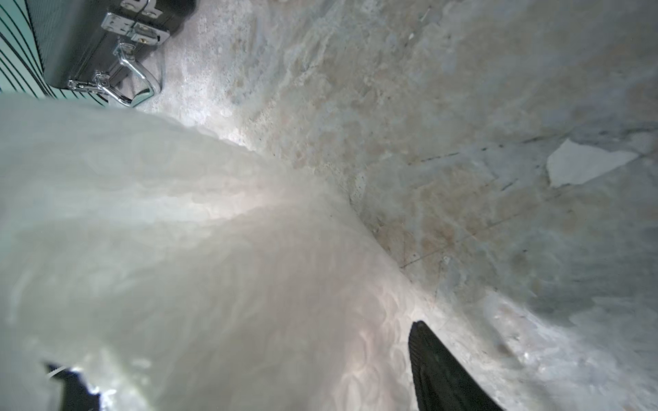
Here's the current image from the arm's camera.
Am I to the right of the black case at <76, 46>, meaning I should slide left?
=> Yep
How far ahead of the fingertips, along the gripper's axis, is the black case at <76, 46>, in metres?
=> 0.20 m
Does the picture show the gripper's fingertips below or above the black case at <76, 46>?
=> Below
